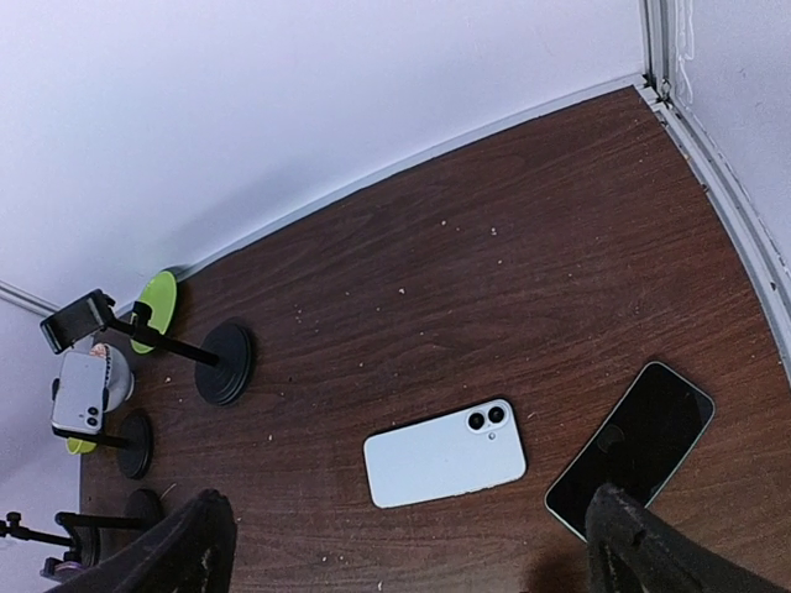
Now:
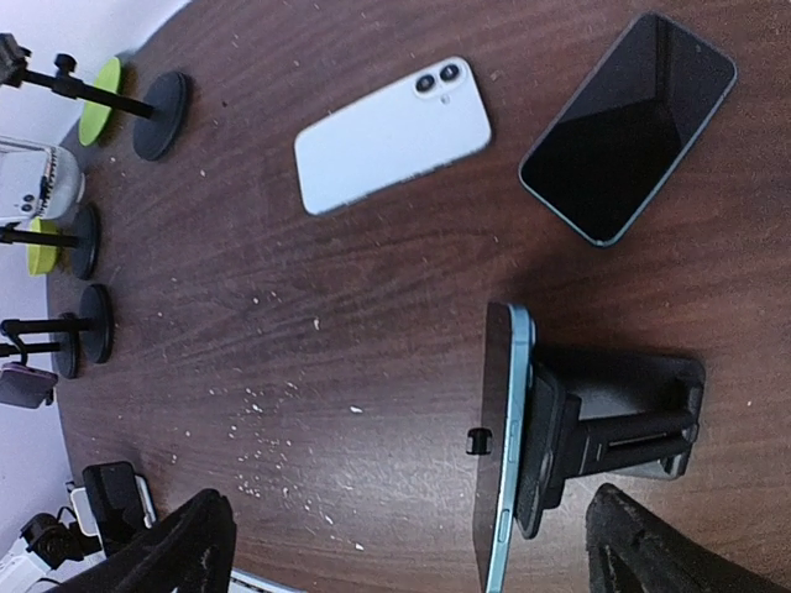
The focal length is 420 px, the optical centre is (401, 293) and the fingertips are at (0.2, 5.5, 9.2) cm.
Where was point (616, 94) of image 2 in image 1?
[623, 438]
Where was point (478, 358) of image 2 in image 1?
out of view
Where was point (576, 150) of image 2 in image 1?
[589, 483]
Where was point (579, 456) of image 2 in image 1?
out of view
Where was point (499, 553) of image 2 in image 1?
out of view
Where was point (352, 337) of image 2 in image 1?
out of view
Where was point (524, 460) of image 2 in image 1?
out of view
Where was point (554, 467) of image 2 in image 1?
out of view
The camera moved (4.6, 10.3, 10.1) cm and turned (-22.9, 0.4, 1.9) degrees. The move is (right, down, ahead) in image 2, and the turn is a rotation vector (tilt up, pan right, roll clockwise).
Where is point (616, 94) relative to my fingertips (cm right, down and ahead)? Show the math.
In image 1: (623, 438)
Lens distortion: too large to triangulate
Estimated depth ≈ 20.2 cm
Right of the camera ≈ 12.4 cm
Down from the camera ≈ -11.5 cm
From the fingertips = (right, down, depth) - fingertips = (12.4, -11.5, 20.2) - (0.2, 5.5, 9.2) = (12.2, -17.0, 11.0) cm
If I closed now, would that point be between the fingertips? no
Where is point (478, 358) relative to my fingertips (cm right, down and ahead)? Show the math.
In image 1: out of view, so can't triangulate
Estimated depth ≈ 24.8 cm
Right of the camera ≈ 4.7 cm
Down from the camera ≈ 3.9 cm
From the fingertips = (right, down, depth) - fingertips = (4.7, 3.9, 24.8) - (0.2, 5.5, 9.2) = (4.5, -1.6, 15.6) cm
If I closed now, would that point be between the fingertips? no
